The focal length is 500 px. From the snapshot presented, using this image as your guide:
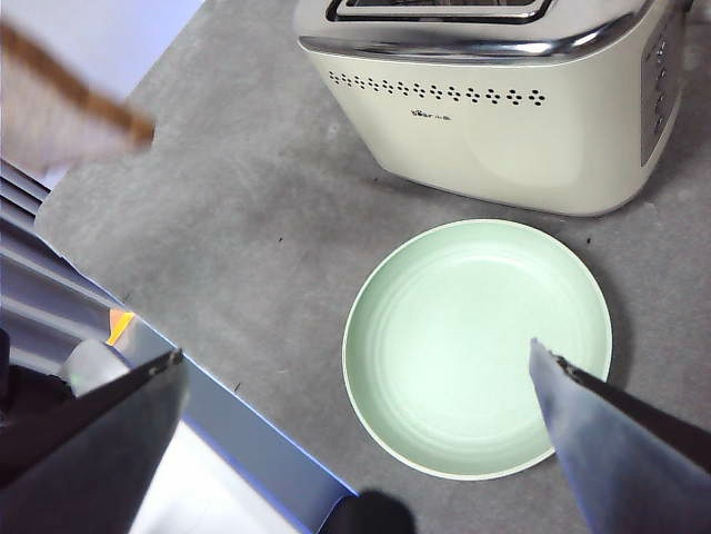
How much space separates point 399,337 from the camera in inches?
16.36

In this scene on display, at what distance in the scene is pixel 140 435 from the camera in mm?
105

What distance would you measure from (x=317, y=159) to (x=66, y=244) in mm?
399

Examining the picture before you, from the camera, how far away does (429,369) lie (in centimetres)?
39.3

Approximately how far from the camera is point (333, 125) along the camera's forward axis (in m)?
0.580

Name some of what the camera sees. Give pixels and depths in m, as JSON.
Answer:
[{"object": "plate", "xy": [478, 346], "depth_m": 0.386}]

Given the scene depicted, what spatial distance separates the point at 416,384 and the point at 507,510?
106mm

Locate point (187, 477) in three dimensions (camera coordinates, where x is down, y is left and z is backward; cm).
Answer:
(18.7, 15.6, -44.3)

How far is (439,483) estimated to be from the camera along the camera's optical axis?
35.5 cm

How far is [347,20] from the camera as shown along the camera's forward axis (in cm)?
35.5

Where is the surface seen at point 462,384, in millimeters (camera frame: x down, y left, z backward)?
(90, -74, -378)

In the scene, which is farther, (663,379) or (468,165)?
(468,165)

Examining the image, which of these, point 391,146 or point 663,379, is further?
point 391,146

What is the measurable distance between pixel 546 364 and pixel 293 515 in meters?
0.327

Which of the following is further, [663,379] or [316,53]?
[316,53]

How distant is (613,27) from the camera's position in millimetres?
254

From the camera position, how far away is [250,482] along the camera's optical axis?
1.365ft

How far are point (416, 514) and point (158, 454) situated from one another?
11.23 inches
